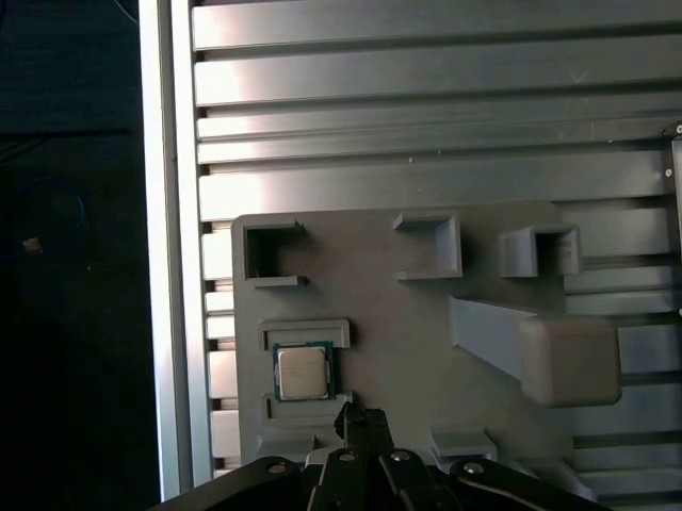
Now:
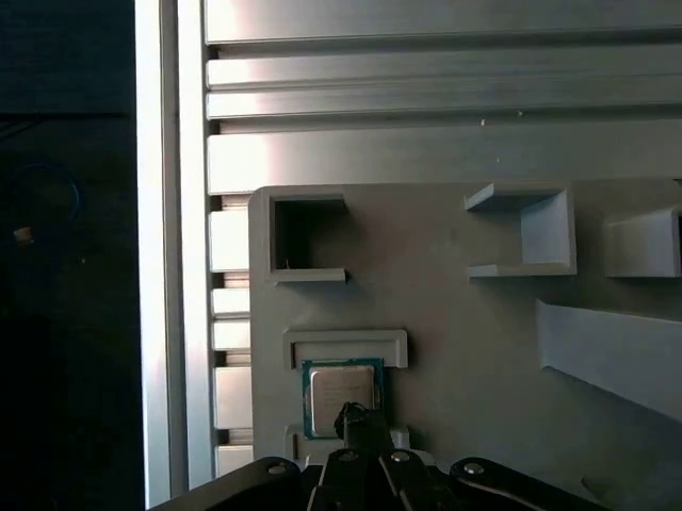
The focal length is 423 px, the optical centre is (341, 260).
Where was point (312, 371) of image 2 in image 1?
[280, 351]
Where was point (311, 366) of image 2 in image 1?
[279, 348]
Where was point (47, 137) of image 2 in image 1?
[52, 153]
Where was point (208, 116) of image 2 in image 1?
[199, 161]
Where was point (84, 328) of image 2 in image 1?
[91, 331]
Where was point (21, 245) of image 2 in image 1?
[30, 254]
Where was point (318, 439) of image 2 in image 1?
[285, 401]
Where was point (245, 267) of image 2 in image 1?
[230, 276]
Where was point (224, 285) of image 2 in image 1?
[214, 290]
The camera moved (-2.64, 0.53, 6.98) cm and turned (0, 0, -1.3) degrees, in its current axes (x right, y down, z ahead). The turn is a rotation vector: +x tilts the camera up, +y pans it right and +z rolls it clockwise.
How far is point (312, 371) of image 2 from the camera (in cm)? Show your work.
Same point in image 1: (280, 351)
Lens distortion: small
Without the rotation = (280, 351) rotated by (0, 0, 1.3) degrees = (278, 350)
Parallax in x = 278 - 312 = -34 px
Pixels from centre = 278 - 341 = -63 px
Depth = (focal length * move right - pixels from centre * move ahead) / parallax = (423 * (-2.64) - (-63) * 6.98) / (-34) = (-1116.72 - (-439.74)) / (-34) = -676.98 / (-34) = 19.9 cm
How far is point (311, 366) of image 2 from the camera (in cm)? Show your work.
Same point in image 1: (279, 348)
Lens distortion: small
Without the rotation = (279, 348) rotated by (0, 0, 1.3) degrees = (277, 347)
Parallax in x = 277 - 311 = -34 px
Pixels from centre = 277 - 341 = -64 px
Depth = (focal length * move right - pixels from centre * move ahead) / parallax = (423 * (-2.64) - (-64) * 6.98) / (-34) = (-1116.72 - (-446.72)) / (-34) = -670 / (-34) = 19.7 cm
